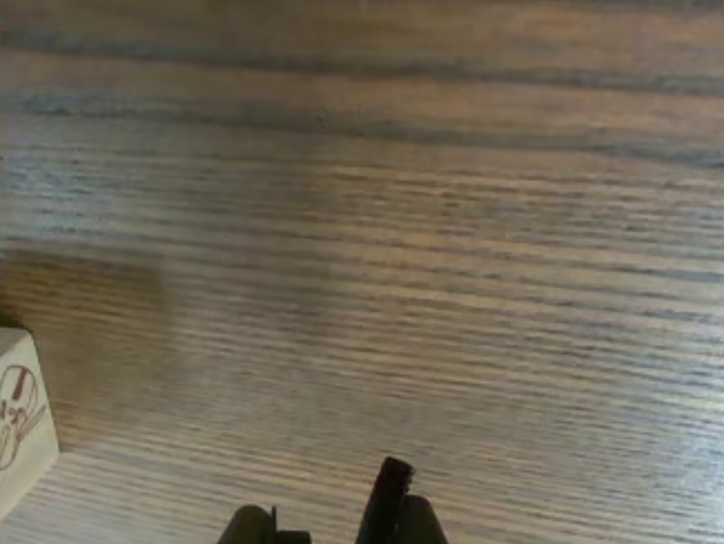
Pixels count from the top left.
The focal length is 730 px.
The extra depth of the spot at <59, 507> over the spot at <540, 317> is 0.038 meters.
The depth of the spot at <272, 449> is 0.132 meters.
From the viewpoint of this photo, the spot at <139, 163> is 0.114 meters away.
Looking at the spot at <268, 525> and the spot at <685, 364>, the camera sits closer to the spot at <268, 525>.
